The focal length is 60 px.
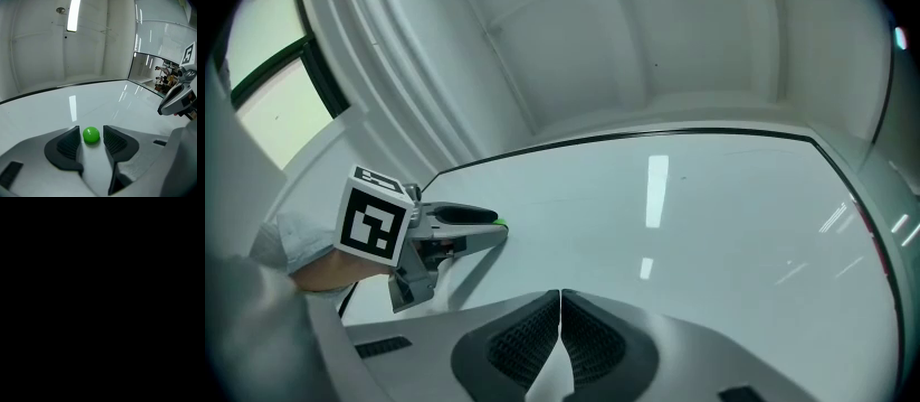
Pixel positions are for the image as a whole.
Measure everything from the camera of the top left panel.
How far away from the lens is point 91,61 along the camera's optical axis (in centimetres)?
206.2

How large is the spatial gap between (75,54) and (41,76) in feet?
4.072

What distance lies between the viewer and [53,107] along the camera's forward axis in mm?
141

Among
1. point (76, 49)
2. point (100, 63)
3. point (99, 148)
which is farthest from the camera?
point (100, 63)

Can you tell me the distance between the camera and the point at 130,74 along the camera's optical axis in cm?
192.4

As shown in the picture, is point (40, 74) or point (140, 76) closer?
point (40, 74)

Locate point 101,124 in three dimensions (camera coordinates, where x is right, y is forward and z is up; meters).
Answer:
(0.008, 0.129, -0.058)

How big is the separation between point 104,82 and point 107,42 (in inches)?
108.05

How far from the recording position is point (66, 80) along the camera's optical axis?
1.639m

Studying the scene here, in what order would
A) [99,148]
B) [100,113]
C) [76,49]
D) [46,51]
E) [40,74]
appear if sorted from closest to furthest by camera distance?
[99,148] → [100,113] → [46,51] → [40,74] → [76,49]

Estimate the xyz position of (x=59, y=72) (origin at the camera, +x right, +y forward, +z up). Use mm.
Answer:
(-1061, 1381, 730)

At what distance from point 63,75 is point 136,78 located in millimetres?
2633

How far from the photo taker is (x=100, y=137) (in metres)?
0.104

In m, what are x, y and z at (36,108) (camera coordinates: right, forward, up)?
(-0.179, 0.120, -0.030)

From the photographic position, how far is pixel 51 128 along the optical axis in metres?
0.094

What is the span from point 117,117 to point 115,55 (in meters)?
2.554

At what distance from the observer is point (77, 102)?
0.583 feet

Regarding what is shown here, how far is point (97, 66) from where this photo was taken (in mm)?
2279

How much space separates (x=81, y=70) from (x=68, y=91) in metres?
2.090

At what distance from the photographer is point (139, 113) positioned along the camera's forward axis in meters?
0.179

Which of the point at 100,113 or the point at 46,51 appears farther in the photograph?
the point at 46,51

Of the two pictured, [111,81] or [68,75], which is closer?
[111,81]

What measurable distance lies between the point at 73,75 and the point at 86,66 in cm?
60.1
